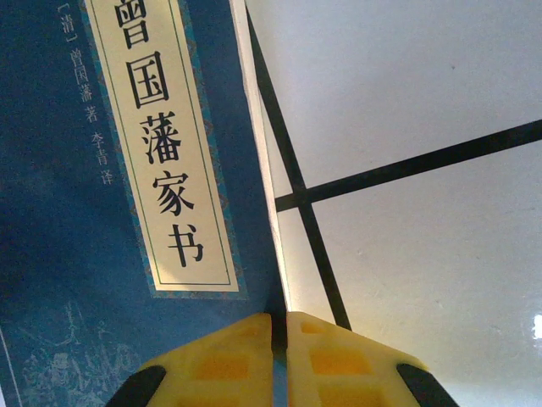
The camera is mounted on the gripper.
Measured from the fingertips in the gripper frame, the book at <51, 213> lies 7 cm left, 2 cm up and 3 cm forward.
